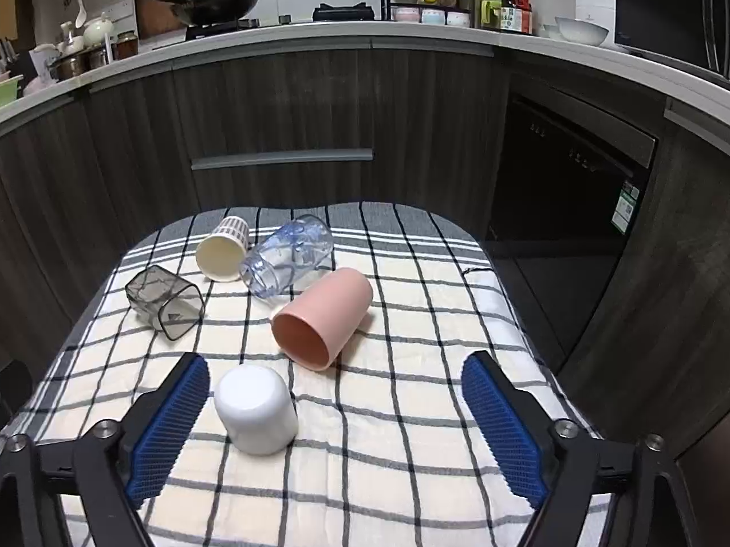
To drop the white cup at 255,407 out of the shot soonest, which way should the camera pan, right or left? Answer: Right.
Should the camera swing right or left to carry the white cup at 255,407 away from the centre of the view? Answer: Right.
